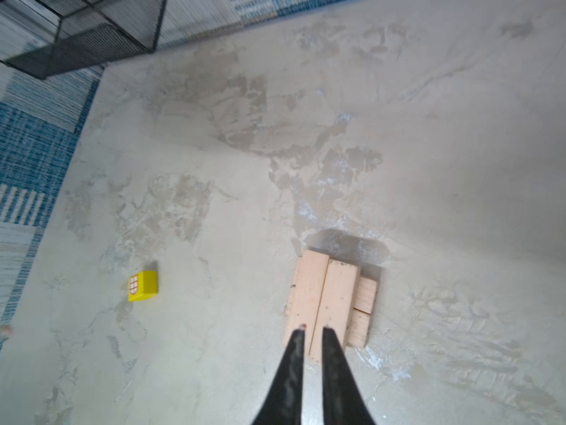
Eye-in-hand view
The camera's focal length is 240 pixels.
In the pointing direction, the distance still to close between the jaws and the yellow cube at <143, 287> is 165 millimeters.
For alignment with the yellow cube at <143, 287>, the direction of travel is left.
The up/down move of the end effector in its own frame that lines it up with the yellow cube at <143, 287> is 128 millimeters down.
